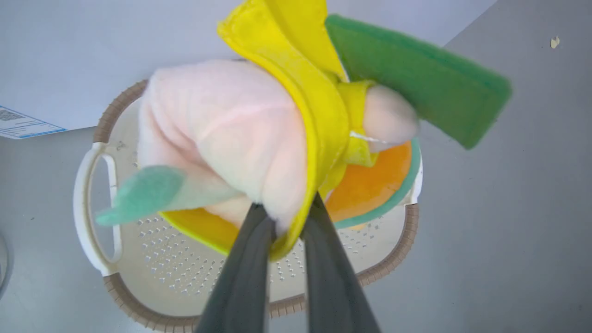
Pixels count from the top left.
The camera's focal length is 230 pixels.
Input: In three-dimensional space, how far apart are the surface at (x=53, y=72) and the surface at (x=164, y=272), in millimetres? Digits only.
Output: 222
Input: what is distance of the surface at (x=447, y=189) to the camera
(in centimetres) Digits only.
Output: 40.7
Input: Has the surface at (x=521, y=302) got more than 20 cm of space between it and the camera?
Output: Yes
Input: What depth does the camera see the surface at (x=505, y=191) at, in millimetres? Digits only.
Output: 421
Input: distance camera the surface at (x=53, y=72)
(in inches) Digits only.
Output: 8.1
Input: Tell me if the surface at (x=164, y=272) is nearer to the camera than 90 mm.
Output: No
